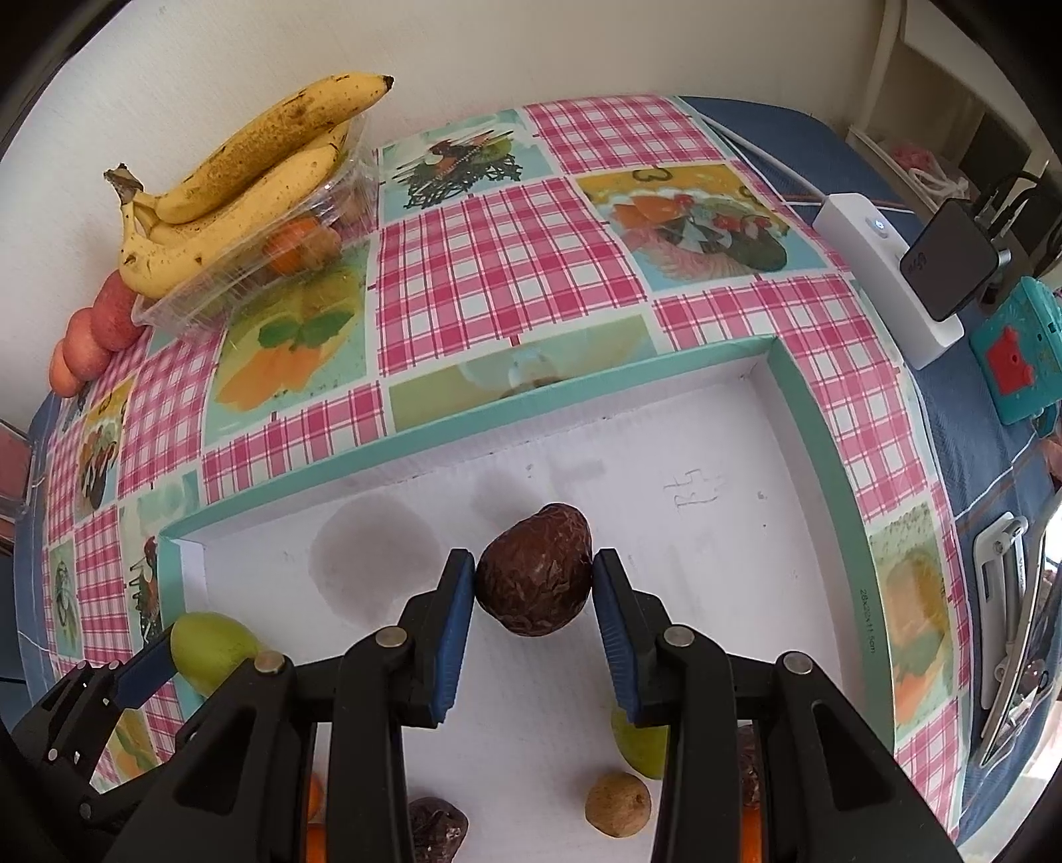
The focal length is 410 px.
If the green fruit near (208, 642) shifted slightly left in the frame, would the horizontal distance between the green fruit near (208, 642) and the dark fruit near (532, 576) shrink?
no
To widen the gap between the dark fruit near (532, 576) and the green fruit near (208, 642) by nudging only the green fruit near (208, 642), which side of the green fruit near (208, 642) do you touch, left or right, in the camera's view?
right
